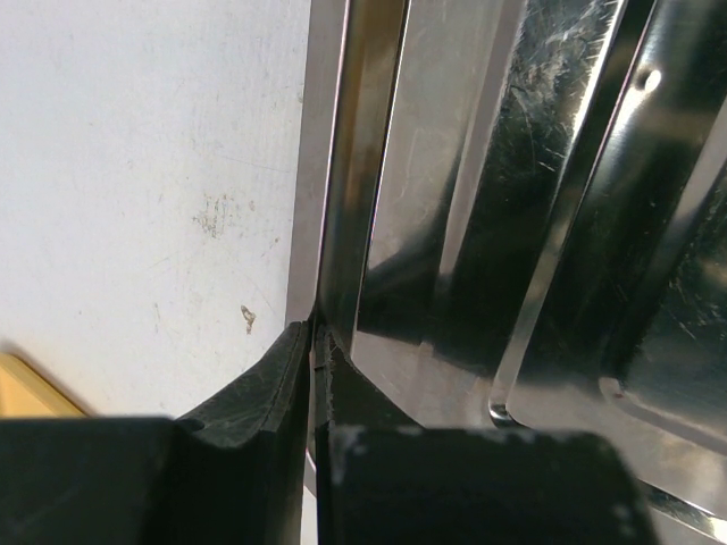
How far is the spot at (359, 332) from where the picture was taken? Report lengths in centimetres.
About 15.3 cm.

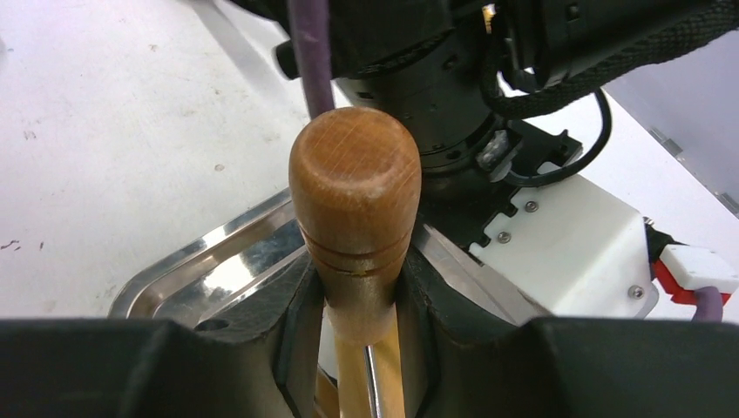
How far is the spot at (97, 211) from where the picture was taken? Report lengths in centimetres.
About 24.9 cm.

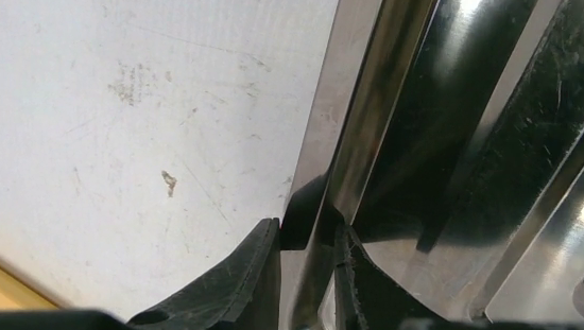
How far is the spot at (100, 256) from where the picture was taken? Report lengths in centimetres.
About 22.7 cm.

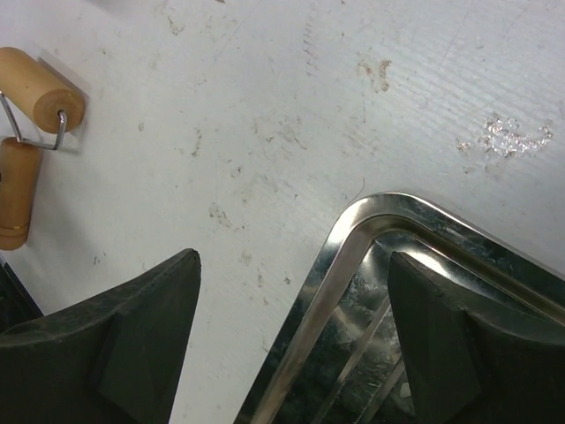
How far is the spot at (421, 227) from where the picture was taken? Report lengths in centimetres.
About 18.1 cm.

